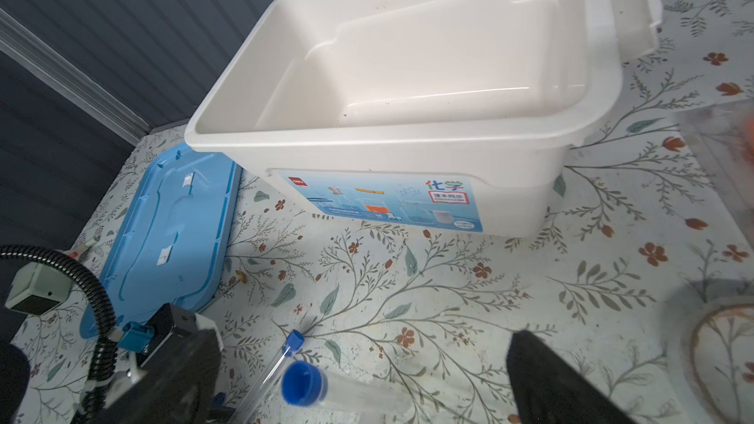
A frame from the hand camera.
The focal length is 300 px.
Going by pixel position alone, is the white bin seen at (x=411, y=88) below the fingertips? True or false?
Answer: false
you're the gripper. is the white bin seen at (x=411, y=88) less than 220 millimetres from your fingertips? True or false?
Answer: false
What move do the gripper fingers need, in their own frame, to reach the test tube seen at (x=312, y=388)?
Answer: left by 21 millimetres, then down by 48 millimetres, then forward by 16 millimetres
